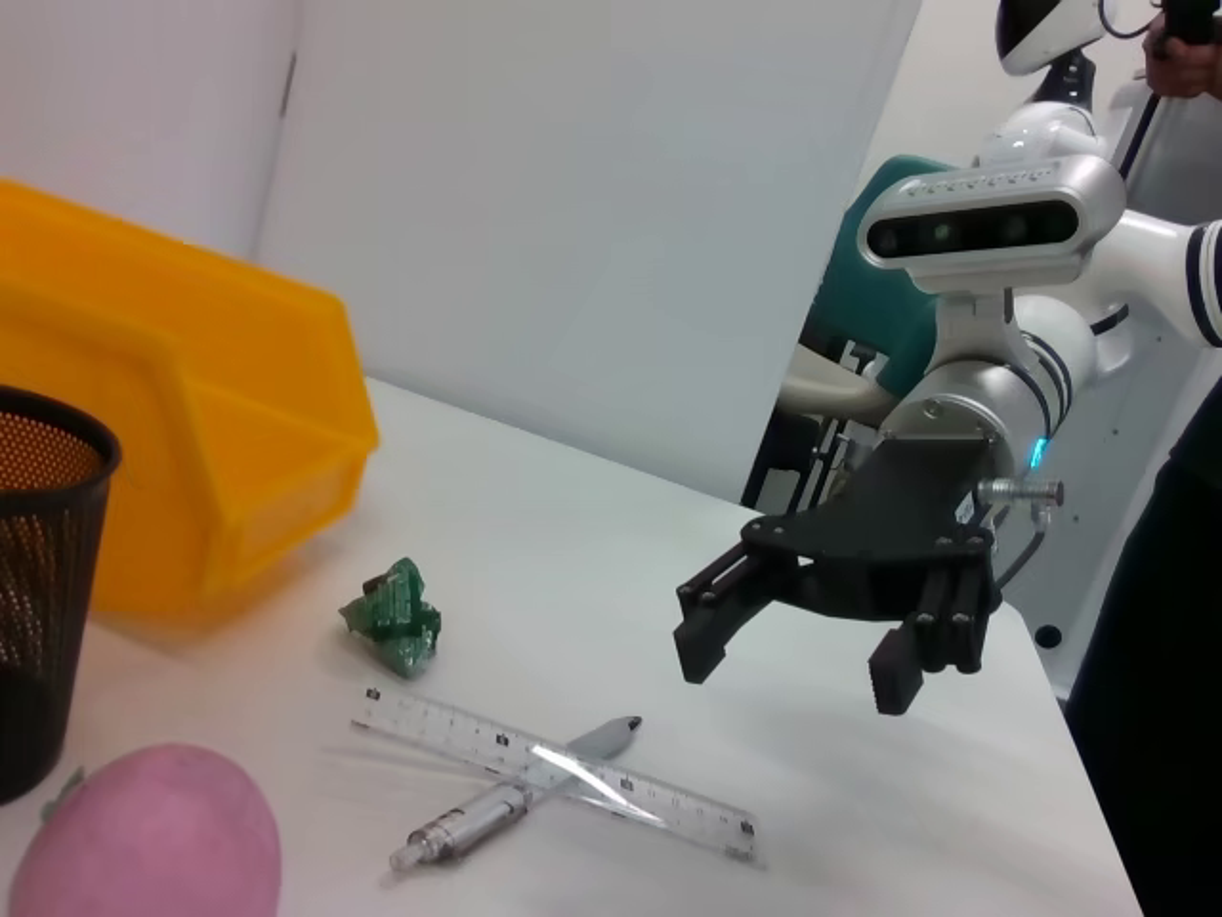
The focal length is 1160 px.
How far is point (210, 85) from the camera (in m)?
0.742
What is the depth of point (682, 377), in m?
0.847
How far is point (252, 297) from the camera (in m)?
0.537
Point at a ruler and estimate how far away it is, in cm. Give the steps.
Position in the image: (464, 736)
Edge pixels: (357, 699), (755, 840)
Size in pixels = √((755 - 357)² + (840 - 699)²) = 422 px
Real size ≈ 16.1 cm
Distance = focal length · real size / size in pixels = 1160 · 16.1 / 422 = 44.3 cm
